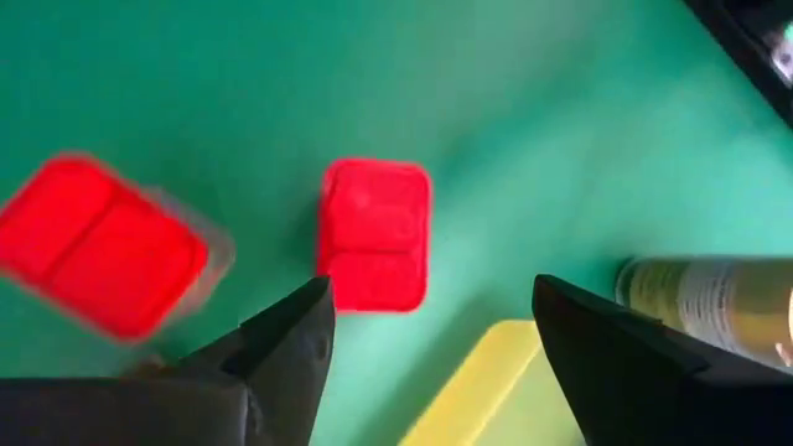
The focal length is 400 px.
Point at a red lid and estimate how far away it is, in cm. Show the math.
Location: (108, 255)
Edges: (19, 193), (173, 306)
Apparent size = √((173 - 19)² + (306 - 193)²) = 191 px
Physical size ≈ 6.7 cm
Depth = focal length · physical size / apparent size = 400 · 6.7 / 191 = 14.0 cm
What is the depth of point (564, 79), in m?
0.304
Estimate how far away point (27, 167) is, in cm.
21.5
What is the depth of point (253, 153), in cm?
24.4
